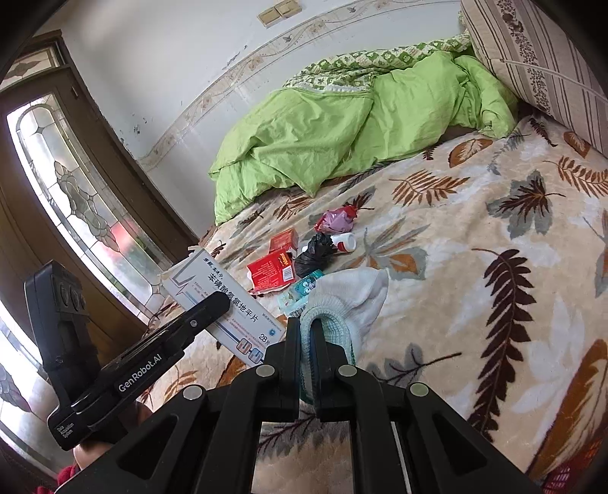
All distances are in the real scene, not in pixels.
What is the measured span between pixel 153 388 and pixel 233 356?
226 mm

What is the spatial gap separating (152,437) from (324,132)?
2.165ft

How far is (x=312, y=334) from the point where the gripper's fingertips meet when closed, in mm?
25

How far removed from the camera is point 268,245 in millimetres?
510

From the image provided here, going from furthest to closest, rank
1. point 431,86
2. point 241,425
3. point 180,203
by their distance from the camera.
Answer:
point 180,203 > point 431,86 > point 241,425

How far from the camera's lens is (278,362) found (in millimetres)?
87

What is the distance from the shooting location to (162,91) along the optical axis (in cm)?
78.0

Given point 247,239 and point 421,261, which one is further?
point 247,239

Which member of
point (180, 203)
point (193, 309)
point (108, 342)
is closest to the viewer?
point (193, 309)

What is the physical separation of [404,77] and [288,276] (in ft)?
2.13

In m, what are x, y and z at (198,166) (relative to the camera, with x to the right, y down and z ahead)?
(-0.521, -0.496, 1.049)

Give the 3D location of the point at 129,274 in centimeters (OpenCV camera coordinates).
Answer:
(-78.0, 5.3, 86.0)

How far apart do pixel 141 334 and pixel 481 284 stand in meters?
1.12

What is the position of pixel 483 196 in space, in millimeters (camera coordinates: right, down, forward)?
(284, -102, 266)

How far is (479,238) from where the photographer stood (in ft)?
0.75

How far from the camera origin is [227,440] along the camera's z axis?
4.7 centimetres

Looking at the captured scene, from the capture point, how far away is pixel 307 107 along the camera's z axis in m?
0.57

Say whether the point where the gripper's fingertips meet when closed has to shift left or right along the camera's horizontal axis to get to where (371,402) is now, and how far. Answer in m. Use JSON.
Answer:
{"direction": "right", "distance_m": 0.021}

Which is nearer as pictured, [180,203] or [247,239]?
[247,239]

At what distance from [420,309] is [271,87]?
38.27 inches

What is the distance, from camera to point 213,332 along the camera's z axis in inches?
6.80

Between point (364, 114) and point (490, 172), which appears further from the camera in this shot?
point (364, 114)

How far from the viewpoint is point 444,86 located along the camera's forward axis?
0.38 metres

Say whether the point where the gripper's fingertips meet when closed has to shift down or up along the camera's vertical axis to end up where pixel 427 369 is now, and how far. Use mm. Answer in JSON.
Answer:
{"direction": "down", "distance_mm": 57}

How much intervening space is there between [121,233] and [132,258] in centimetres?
13.4

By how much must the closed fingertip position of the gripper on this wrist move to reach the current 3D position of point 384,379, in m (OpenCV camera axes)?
(0.076, 0.070, 0.055)

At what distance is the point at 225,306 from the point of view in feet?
0.58
